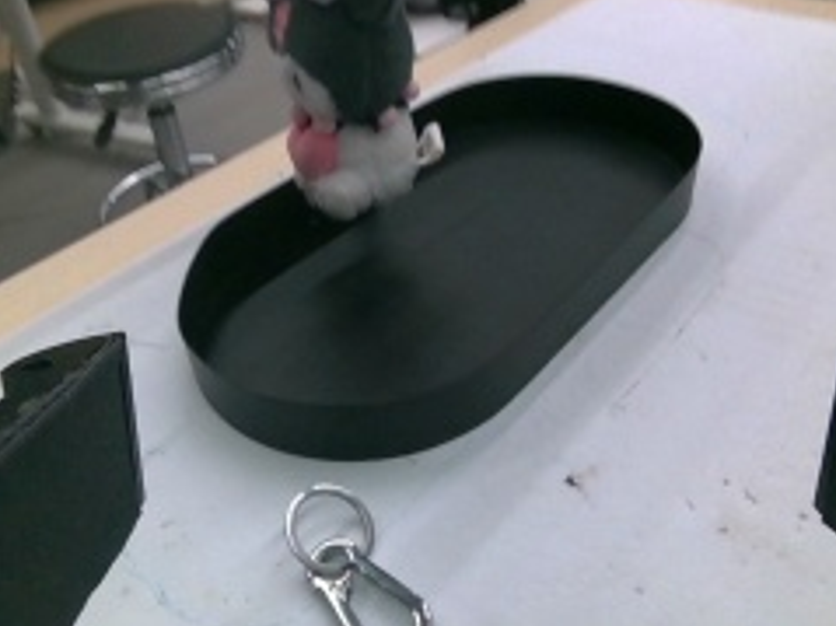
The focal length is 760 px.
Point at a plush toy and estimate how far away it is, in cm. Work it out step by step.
Location: (337, 19)
Endpoints: (283, 68), (411, 50)
Size in the image = sqrt((411 - 283)^2 + (68 - 50)^2) = 129 px
True size: about 5.2 cm
Depth = focal length * true size / size in the image = 760 * 5.2 / 129 = 30.6 cm
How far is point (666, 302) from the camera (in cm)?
33.1
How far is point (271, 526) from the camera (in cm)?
25.7
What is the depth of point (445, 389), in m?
0.263
